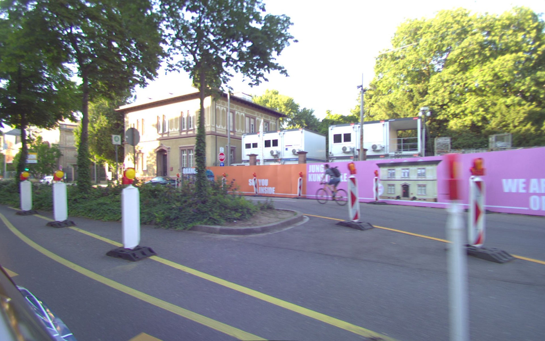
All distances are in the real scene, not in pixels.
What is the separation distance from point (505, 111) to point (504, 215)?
84.6 feet

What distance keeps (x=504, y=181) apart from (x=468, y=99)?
25.1 meters

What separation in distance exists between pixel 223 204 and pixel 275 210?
6.73 feet

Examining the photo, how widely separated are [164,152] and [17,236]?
3049cm

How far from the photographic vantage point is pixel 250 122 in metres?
37.4

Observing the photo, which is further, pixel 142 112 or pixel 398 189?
pixel 142 112

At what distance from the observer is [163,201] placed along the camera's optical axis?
9455mm

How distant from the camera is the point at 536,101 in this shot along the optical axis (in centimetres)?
3155

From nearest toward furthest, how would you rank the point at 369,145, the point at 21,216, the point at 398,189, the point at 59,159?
1. the point at 21,216
2. the point at 398,189
3. the point at 369,145
4. the point at 59,159

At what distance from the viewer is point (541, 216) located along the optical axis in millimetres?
8242

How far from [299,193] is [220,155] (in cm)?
1777

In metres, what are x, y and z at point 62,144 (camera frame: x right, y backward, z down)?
(-38.09, -52.27, -4.44)

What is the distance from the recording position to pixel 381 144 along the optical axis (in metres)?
23.2

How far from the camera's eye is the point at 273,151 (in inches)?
1110

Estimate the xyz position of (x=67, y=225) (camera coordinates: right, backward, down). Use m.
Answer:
(-5.49, -7.76, 1.49)

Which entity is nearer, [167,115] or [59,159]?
[167,115]

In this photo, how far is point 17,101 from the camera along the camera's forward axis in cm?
1311

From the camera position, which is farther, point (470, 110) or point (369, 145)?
point (470, 110)

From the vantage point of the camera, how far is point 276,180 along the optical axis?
17755 millimetres

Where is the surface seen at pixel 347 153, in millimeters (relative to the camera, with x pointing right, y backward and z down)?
(6920, -24813, -1324)

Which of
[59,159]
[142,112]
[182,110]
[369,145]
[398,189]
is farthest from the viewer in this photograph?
[59,159]

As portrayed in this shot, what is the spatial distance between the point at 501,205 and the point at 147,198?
12.0 metres

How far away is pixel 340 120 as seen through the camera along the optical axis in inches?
1331
